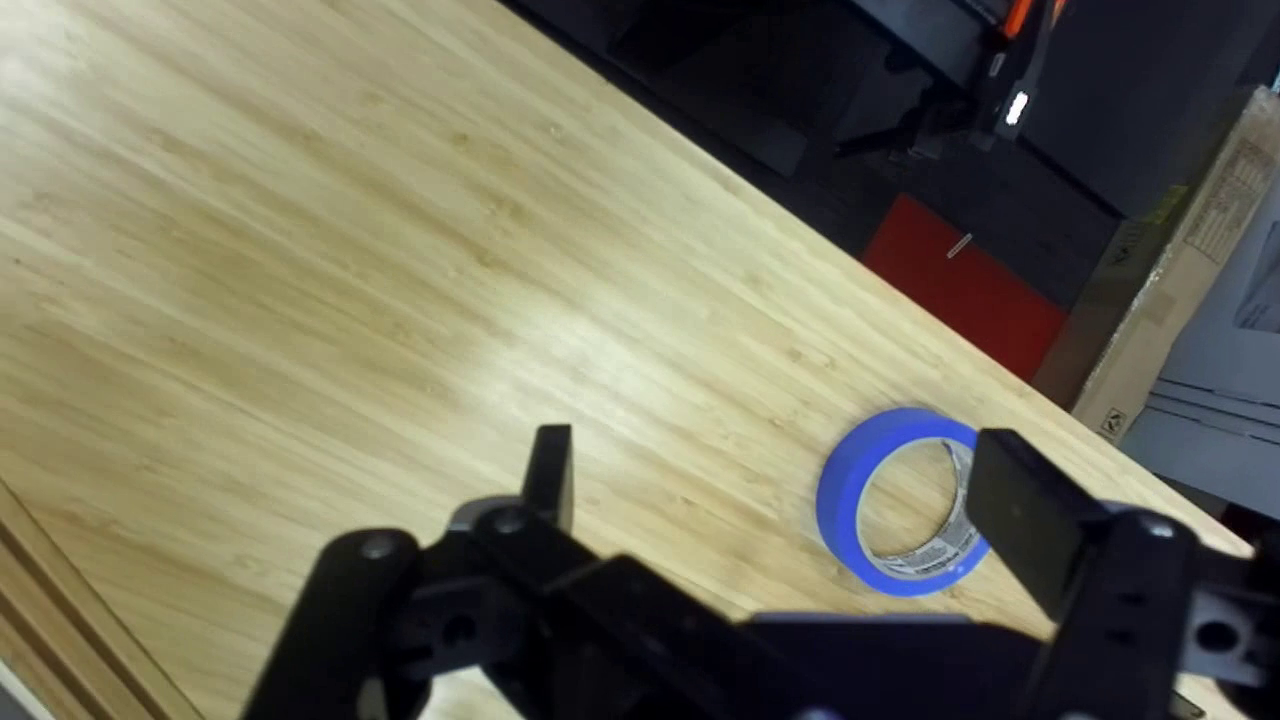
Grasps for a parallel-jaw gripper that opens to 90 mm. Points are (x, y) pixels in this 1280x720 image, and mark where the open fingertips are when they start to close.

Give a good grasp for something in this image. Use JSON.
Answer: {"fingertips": [[821, 589], [875, 503]]}

